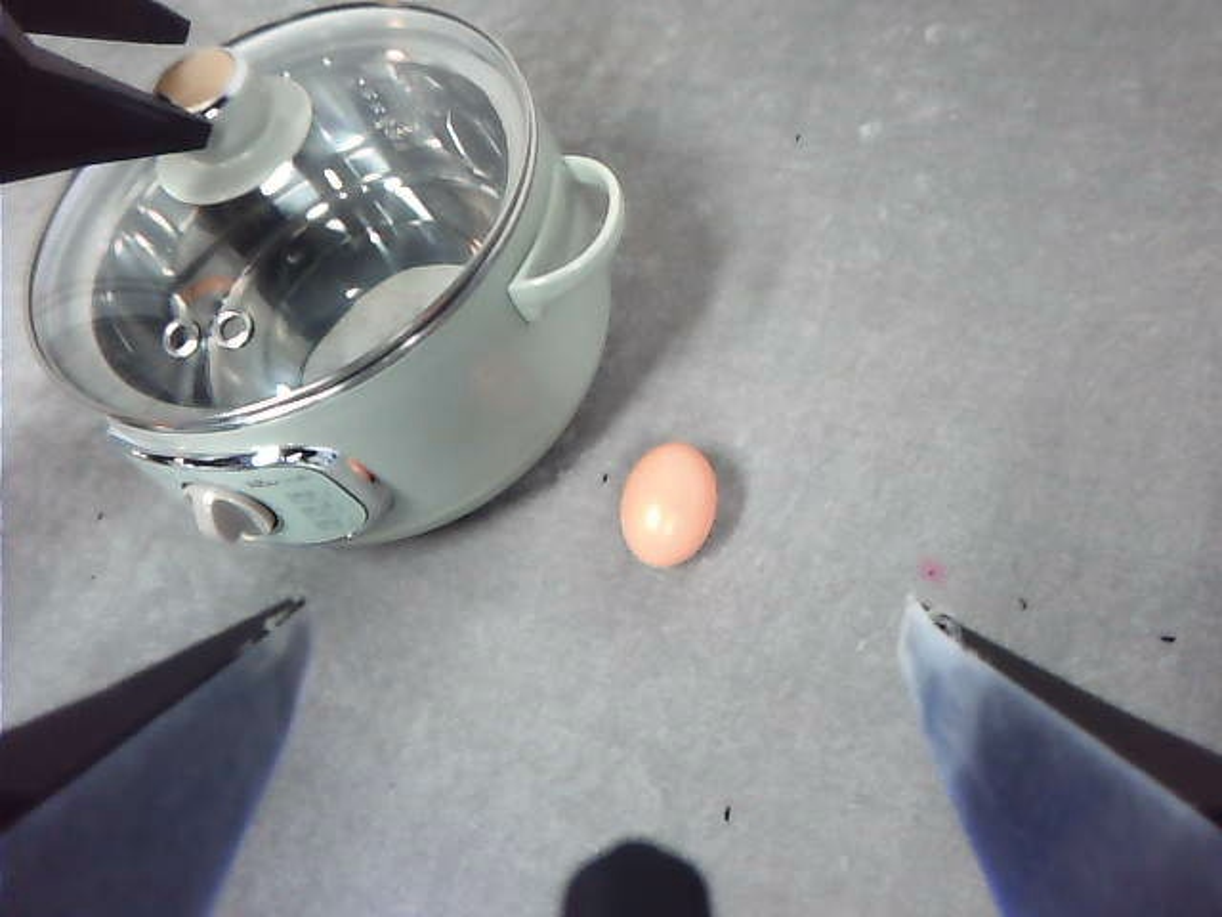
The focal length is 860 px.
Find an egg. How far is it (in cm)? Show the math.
Location: (667, 503)
Edge pixels: (669, 444), (669, 566)
Apparent span = 566 - 444 = 122 px
Actual span: about 5.5 cm
Depth = focal length * actual span / apparent span = 860 * 5.5 / 122 = 38.8 cm
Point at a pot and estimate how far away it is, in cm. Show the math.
Location: (447, 413)
Edge pixels: (136, 463), (532, 100)
Apparent span = sqrt((532 - 136)^2 + (463 - 100)^2) = 537 px
Actual span: about 22.5 cm
Depth = focal length * actual span / apparent span = 860 * 22.5 / 537 = 36.0 cm
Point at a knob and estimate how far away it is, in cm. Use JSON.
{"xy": [230, 119], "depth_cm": 33.2}
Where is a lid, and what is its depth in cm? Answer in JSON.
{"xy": [287, 209], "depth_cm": 45.3}
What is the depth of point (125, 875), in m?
0.09
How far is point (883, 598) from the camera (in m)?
0.37
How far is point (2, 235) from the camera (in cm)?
64.1
